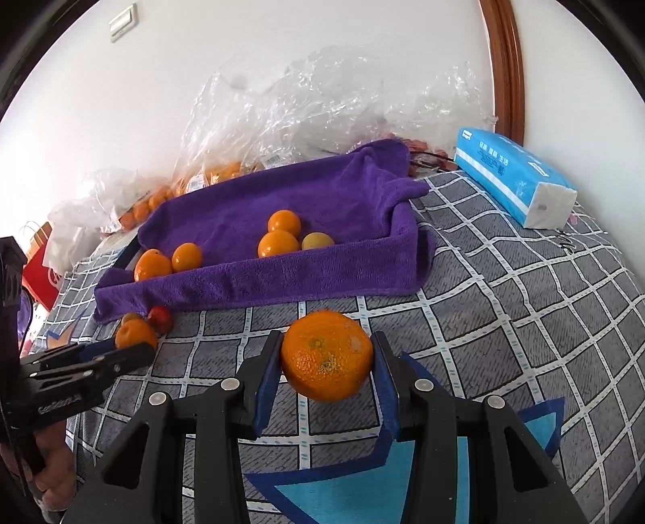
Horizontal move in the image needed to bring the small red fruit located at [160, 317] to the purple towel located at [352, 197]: right.
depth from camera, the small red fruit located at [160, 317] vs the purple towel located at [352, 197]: closer
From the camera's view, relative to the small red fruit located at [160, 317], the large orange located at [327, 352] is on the right.
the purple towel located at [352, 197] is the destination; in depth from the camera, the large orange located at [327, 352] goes farther
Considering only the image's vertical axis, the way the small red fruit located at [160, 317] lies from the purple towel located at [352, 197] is down.
